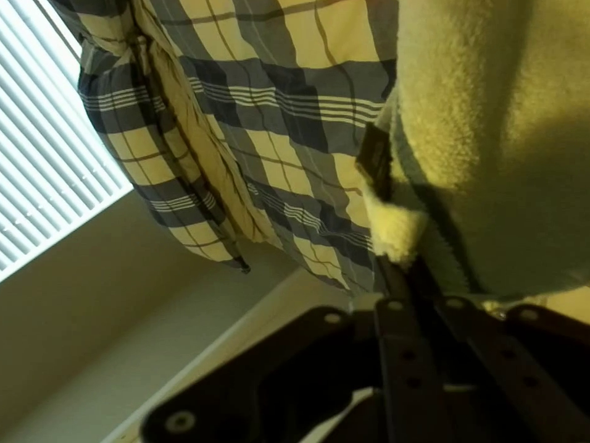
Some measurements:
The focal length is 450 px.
Prompt: Find the distance between point 255,214 and the camera. Tell me briefly.
Response: The camera sees point 255,214 at a depth of 1.45 m.

Prompt: what's the real distance point 58,290 to point 250,219
Tell me briefly.
Response: Point 58,290 and point 250,219 sit about 1.02 m from each other.

Prompt: So how far away from us is point 29,315 in this picture? Answer in a sentence.
Response: Seen from the camera, point 29,315 lies at a depth of 1.99 m.

Prompt: Is point 250,219 in excess of 0.8 m from the lens?
Response: yes

Prompt: Tell me the distance from the viewpoint to point 218,312. Tell me briefly.
Response: The camera sees point 218,312 at a depth of 2.11 m.

Prompt: Can you estimate how far point 40,330 is from point 29,315? Tell me briefly.
Response: From point 29,315 to point 40,330 it is 0.10 m.

Prompt: the depth at point 147,249? Tell me briefly.
Response: The scene depth at point 147,249 is 2.14 m.

